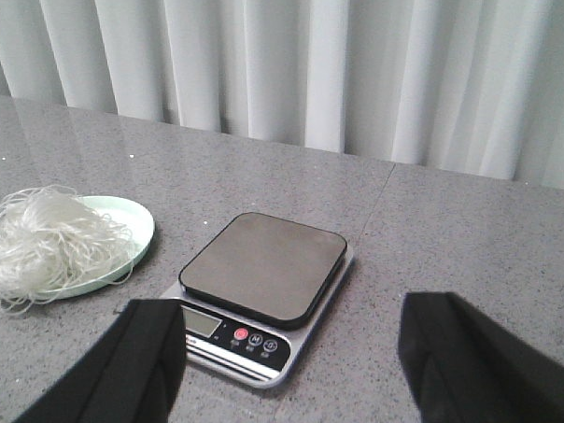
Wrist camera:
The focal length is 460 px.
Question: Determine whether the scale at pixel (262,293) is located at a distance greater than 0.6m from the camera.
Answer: no

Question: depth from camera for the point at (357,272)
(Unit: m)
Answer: 0.51m.

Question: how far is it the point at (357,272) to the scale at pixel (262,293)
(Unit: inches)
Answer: About 5in.

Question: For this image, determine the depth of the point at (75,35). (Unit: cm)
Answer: Roughly 88cm.

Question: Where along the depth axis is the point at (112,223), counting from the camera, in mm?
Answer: It's about 511mm away.

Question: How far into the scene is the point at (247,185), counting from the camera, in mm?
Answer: Its depth is about 672mm.

